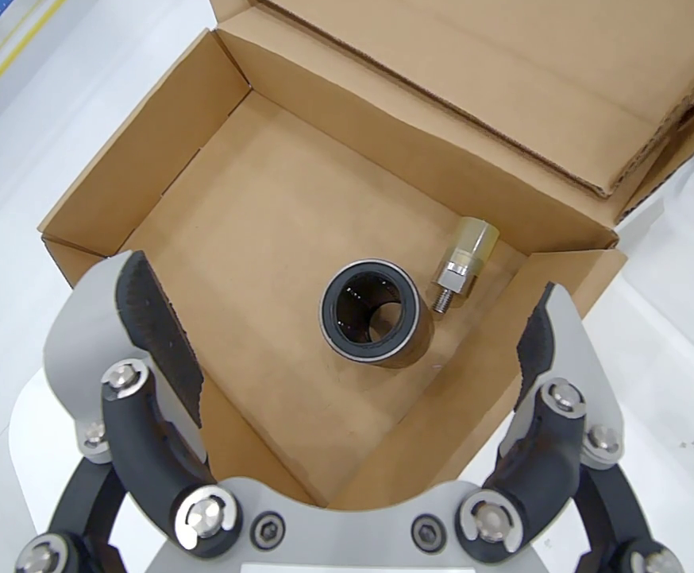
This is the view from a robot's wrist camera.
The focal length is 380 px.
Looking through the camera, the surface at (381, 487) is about 7.6 in away.
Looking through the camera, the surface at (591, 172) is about 6.6 in away.
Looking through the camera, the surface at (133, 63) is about 55.4 in away.
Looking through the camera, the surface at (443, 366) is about 9.2 in away.
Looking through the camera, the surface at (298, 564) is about 2.2 in away.
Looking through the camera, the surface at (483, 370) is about 7.3 in away.
